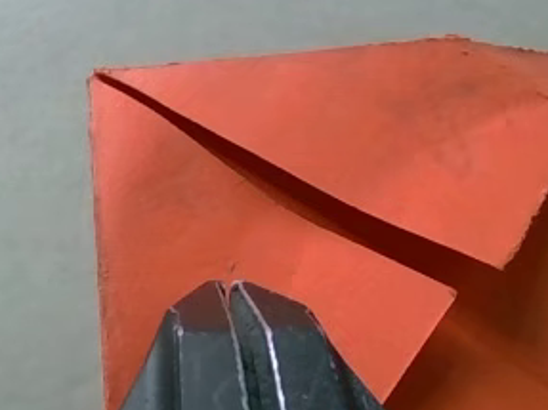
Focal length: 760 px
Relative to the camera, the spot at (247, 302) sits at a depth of 9 centimeters.
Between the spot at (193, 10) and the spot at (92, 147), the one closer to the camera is the spot at (92, 147).
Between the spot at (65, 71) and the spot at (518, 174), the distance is 8 centimeters.
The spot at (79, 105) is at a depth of 13 centimeters.
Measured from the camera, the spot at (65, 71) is 13 centimeters away.
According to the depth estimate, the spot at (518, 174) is 12 centimeters from the camera.
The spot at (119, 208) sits 11 centimeters from the camera.
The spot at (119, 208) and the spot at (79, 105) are 3 centimeters apart.
